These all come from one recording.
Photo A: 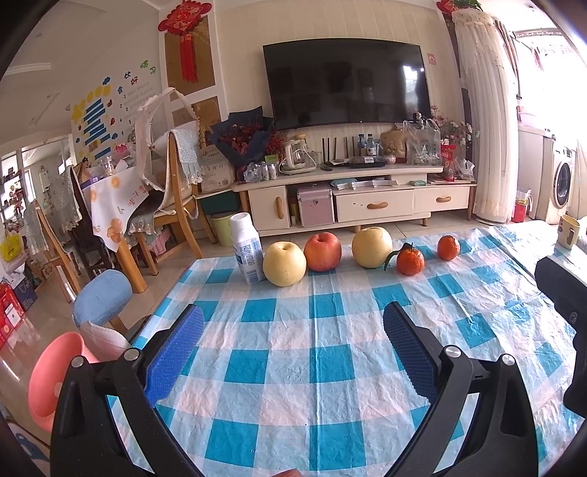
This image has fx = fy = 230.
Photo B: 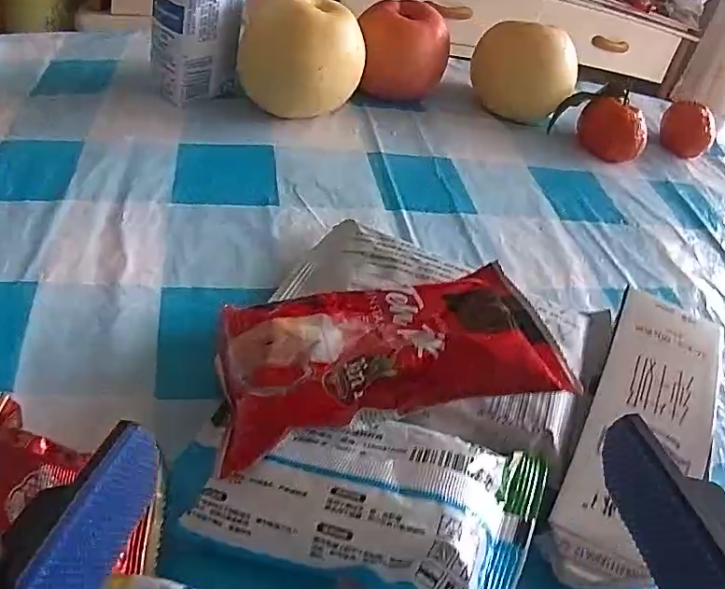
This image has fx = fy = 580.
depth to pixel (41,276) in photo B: 0.22 m
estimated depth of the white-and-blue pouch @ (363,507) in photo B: 0.16 m
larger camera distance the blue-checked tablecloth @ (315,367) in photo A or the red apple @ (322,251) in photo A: the red apple
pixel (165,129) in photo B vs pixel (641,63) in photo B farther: pixel (641,63) in photo B
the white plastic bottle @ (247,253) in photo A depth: 0.41 m
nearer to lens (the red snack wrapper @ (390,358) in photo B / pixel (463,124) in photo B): the red snack wrapper @ (390,358) in photo B
